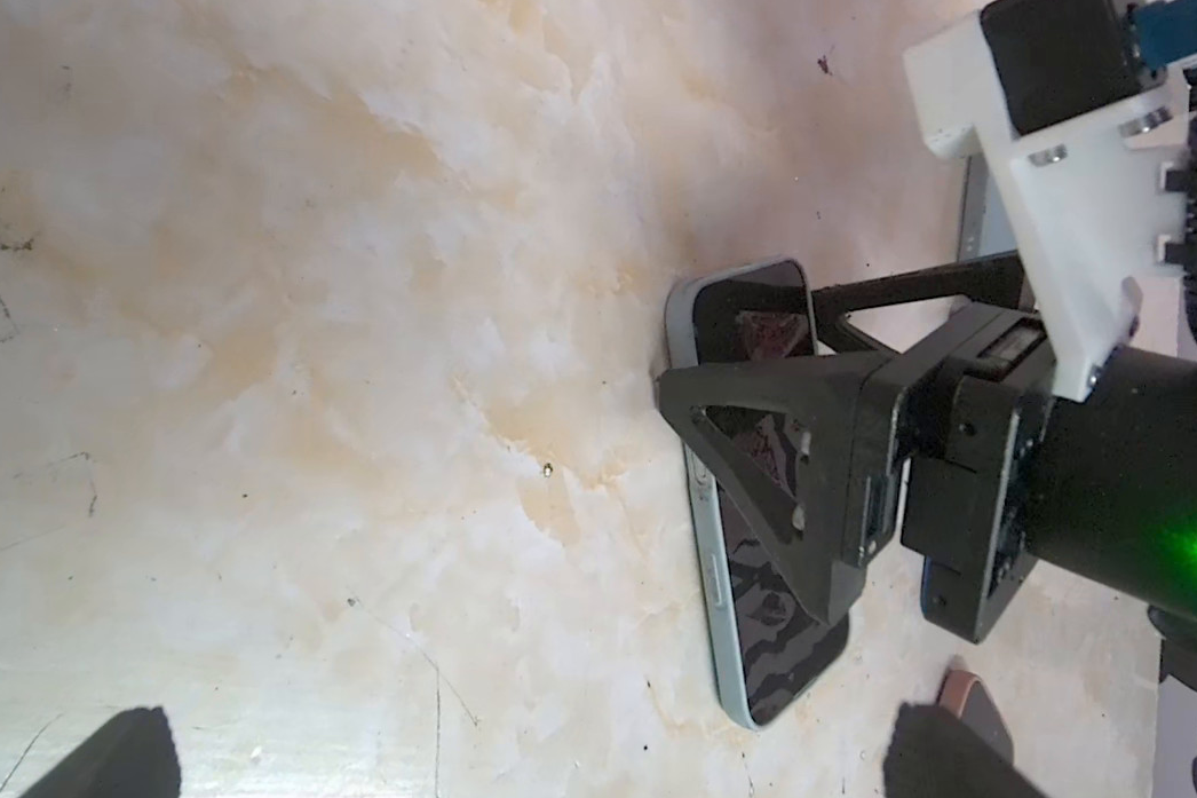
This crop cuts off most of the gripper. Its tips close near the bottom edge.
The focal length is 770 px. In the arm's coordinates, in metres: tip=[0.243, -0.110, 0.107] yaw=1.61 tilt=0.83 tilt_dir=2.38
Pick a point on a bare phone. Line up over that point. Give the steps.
Bare phone: at (739, 314)
Going straight down, the gripper lands at: (254, 590)
Offset right in the picture ≈ 0.163 m
Offset up in the picture ≈ 0.065 m
Picture right, in the arm's axes = (cos(yaw), sin(yaw)) = (cos(1.61), sin(1.61)) = (-0.039, 0.999)
Picture up, in the arm's axes = (-sin(yaw), cos(yaw)) = (-0.999, -0.039)
Move = offset right * picture right + offset up * picture up = 0.163 * (-0.039, 0.999) + 0.065 * (-0.999, -0.039) = (-0.071, 0.160) m
New position = tip + move = (0.243, -0.110) + (-0.071, 0.160) = (0.172, 0.050) m
Distance to move = sqrt((-0.071)^2 + 0.160^2) = 0.175 m
Lined up already (within 0.02 m)? 0.175 >= 0.02, so no
